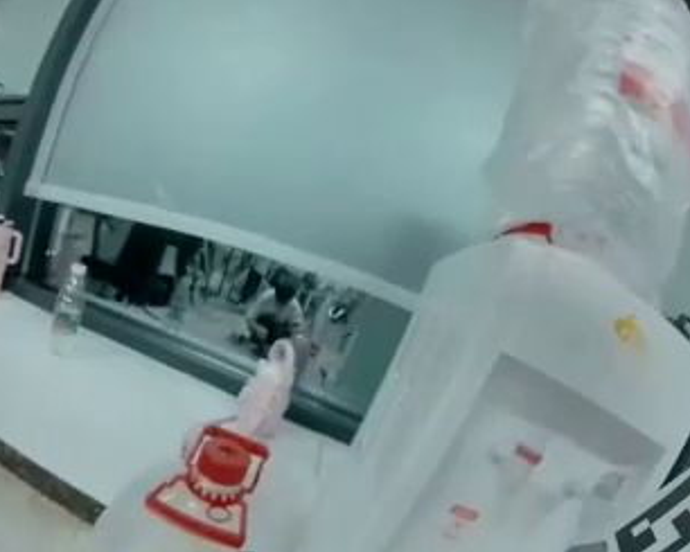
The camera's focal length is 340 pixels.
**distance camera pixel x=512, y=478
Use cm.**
About 26.6 centimetres.

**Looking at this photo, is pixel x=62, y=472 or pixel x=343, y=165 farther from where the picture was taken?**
Pixel x=343, y=165.

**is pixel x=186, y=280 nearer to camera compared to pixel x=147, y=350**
No.

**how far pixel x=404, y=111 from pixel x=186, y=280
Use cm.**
About 76.6 centimetres.

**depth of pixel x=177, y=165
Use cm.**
About 93.1 centimetres.

